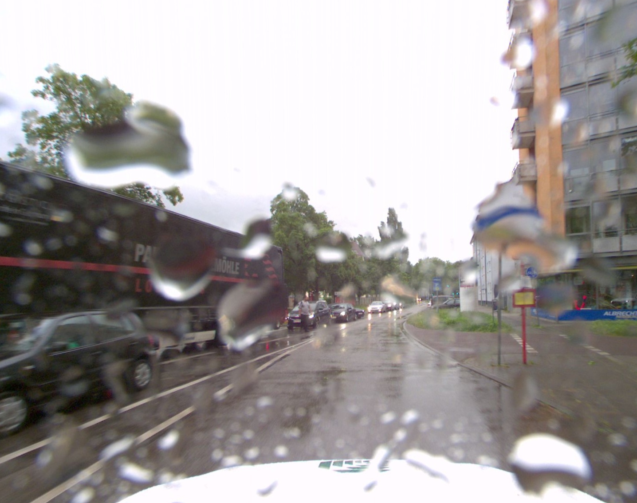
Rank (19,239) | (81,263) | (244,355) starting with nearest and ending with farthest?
(19,239) → (81,263) → (244,355)

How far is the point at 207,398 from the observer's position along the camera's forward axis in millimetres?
6520

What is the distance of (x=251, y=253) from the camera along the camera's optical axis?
679 inches

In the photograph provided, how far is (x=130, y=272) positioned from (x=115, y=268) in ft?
1.17

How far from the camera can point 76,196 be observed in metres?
9.37

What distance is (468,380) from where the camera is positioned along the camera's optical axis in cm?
918

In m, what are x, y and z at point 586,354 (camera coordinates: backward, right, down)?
(-10.58, 6.99, 2.66)

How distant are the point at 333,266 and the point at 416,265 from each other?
39.5 metres

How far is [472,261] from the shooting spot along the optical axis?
9599 mm

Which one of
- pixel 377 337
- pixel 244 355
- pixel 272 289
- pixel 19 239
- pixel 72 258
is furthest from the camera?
pixel 272 289

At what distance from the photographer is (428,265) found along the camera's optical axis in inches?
386

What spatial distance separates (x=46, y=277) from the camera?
29.0 feet

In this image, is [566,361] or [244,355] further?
[244,355]

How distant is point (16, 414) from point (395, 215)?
25.0 feet

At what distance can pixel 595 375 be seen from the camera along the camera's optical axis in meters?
7.78

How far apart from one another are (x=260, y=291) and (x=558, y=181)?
466 inches

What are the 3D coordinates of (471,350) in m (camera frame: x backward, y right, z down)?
(-9.26, 3.43, 2.18)

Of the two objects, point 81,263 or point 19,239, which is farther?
point 81,263

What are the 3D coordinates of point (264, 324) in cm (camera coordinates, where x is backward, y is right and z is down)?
(-1775, -220, 303)

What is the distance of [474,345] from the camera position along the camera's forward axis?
9236mm

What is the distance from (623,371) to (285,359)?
24.3ft

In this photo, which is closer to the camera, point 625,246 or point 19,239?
point 19,239

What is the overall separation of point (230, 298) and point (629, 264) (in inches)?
683
